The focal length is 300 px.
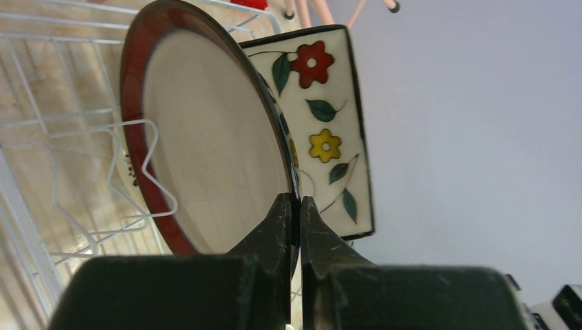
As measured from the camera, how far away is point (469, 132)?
695 mm

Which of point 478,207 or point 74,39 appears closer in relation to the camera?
point 74,39

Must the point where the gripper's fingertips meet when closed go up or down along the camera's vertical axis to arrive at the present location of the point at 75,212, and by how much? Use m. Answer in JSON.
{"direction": "down", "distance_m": 0.023}

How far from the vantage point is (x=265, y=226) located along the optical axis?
10.0 centimetres

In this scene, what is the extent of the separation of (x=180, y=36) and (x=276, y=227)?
0.462ft

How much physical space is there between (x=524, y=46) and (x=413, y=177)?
0.367 m

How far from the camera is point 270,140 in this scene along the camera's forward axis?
0.156 m

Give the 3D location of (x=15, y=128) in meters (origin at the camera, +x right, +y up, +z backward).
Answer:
(-0.221, 0.029, -0.231)

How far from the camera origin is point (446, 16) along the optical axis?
2.092ft

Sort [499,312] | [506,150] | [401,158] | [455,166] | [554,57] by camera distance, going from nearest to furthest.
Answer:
[499,312], [554,57], [506,150], [455,166], [401,158]

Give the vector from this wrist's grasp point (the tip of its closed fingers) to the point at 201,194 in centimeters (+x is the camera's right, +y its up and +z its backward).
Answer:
(-7.1, -0.2, -7.2)

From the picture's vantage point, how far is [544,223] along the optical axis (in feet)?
2.260

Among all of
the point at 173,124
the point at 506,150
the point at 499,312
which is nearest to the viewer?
the point at 499,312

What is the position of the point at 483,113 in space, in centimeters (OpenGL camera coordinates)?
(42.8, 11.8, -67.0)

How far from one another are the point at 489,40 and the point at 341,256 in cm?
73.0

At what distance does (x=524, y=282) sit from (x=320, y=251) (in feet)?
3.051

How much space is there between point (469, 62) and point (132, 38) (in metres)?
0.684

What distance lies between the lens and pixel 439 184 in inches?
30.13

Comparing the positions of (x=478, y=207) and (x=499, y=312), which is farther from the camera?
(x=478, y=207)

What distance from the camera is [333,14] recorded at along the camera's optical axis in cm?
73.8

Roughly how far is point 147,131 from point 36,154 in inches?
3.72

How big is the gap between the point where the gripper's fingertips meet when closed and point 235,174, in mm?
57

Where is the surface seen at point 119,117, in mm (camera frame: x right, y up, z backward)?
(-182, 48, -302)

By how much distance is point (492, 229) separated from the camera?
0.744 meters

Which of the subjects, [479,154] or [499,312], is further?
[479,154]

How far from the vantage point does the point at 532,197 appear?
68.3cm

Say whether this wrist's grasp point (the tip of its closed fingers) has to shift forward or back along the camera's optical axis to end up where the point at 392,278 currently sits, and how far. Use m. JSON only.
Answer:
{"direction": "back", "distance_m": 0.117}
